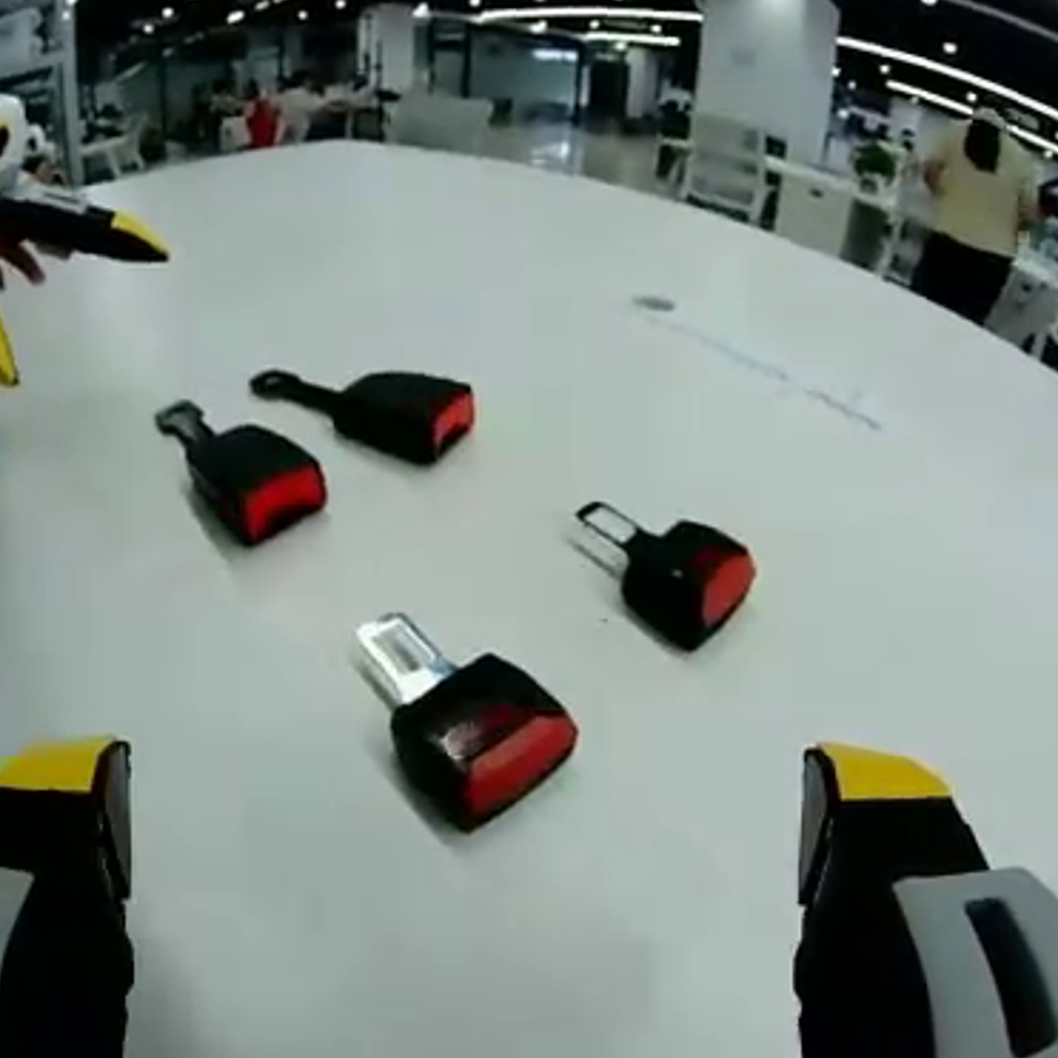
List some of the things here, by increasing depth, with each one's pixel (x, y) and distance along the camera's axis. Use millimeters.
1. black red seatbelt buckle: [477, 737], 177 mm
2. black red seatbelt buckle: [685, 580], 232 mm
3. black red seatbelt buckle: [258, 483], 273 mm
4. black red seatbelt buckle: [412, 417], 329 mm
5. white chair: [725, 169], 2892 mm
6. white chair: [121, 155], 4026 mm

